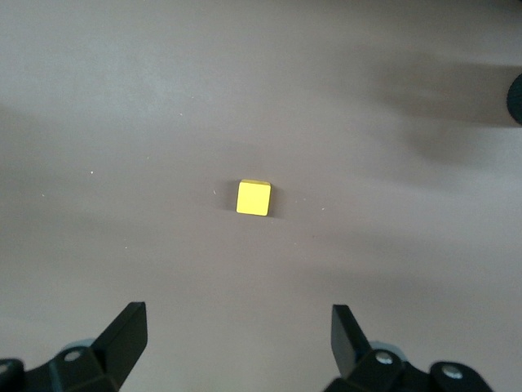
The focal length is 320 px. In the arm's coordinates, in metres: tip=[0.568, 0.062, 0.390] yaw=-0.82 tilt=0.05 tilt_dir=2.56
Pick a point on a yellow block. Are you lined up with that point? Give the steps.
Yellow block: pixel (254, 192)
Spot straight below the gripper: (264, 206)
Gap right in the picture ~ -0.014 m
Gap up in the picture ~ 0.024 m
Picture right, in the arm's axes = (cos(yaw), sin(yaw)) = (cos(-0.82), sin(-0.82)) = (0.682, -0.731)
Picture up, in the arm's axes = (-sin(yaw), cos(yaw)) = (0.731, 0.682)
Move = gap right * picture right + gap up * picture up = -0.014 * (0.682, -0.731) + 0.024 * (0.731, 0.682) = (0.008, 0.027) m
Target = tip + move = (0.568, 0.062) + (0.008, 0.027) = (0.576, 0.089) m
Distance to move = sqrt(0.008**2 + 0.027**2) = 0.028 m
Lined up (within 0.02 m)? 0.028 >= 0.02, so no
